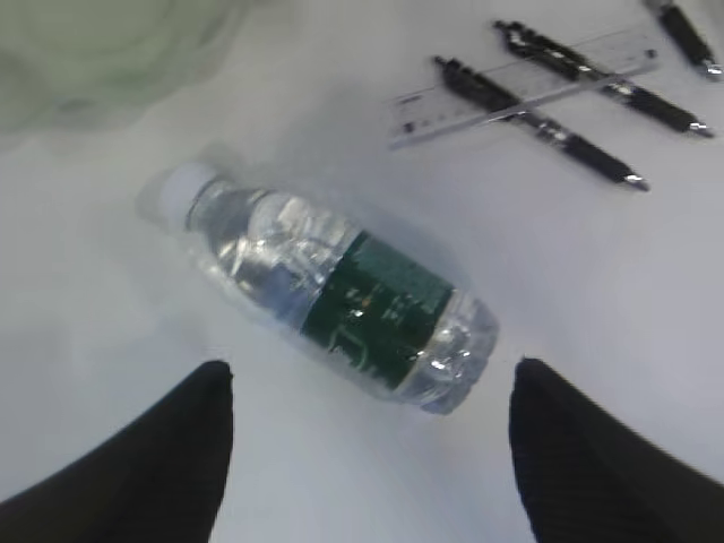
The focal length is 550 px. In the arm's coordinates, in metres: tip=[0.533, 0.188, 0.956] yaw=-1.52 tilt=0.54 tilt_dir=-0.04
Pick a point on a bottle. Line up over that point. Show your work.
Bottle: at (408, 336)
Spot straight below the gripper: (352, 370)
Gap right in the picture ≈ 0.025 m
Gap up in the picture ≈ 0.015 m
Picture right, in the arm's axes = (cos(yaw), sin(yaw)) = (cos(-1.52), sin(-1.52)) = (0.051, -0.999)
Picture up, in the arm's axes = (-sin(yaw), cos(yaw)) = (0.999, 0.051)
Move = gap right × picture right + gap up × picture up = 0.025 × (0.051, -0.999) + 0.015 × (0.999, 0.051) = (0.016, -0.024) m
Target = tip + move = (0.533, 0.188) + (0.016, -0.024) = (0.549, 0.164) m
Length of the move = √(0.016² + (-0.024)²) = 0.029 m
Lined up to begin with (within 0.02 m)? 0.029 ≥ 0.02, so no
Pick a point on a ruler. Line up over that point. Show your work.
Ruler: at (428, 113)
Spot straight below the gripper: (352, 370)
Gap right in the picture ≈ 0.043 m
Gap up in the picture ≈ 0.143 m
Picture right, in the arm's axes = (cos(yaw), sin(yaw)) = (cos(-1.52), sin(-1.52)) = (0.051, -0.999)
Picture up, in the arm's axes = (-sin(yaw), cos(yaw)) = (0.999, 0.051)
Move = gap right × picture right + gap up × picture up = 0.043 × (0.051, -0.999) + 0.143 × (0.999, 0.051) = (0.145, -0.036) m
Target = tip + move = (0.533, 0.188) + (0.145, -0.036) = (0.678, 0.152) m
Length of the move = √(0.145² + (-0.036)²) = 0.149 m
Lined up to begin with (within 0.02 m)? 0.149 ≥ 0.02, so no
